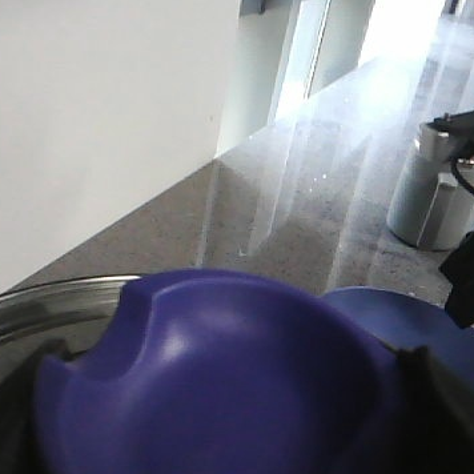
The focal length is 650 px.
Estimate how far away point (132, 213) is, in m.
0.677
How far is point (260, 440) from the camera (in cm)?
9.7
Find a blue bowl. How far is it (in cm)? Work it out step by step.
Location: (228, 421)
Opposite edges: (35, 410), (402, 410)
Size in the image = 402 - 35 = 367 px
True size ≈ 5.2 cm
Depth = focal length * true size / size in the image = 650 * 5.2 / 367 = 9.2 cm
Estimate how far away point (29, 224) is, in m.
0.528
